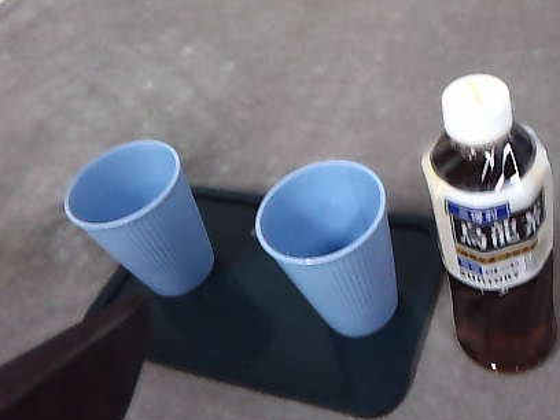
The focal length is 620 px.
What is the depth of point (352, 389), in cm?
40.6
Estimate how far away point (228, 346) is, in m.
0.45
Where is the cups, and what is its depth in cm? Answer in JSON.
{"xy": [144, 214], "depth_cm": 41.4}
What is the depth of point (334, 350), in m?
0.43
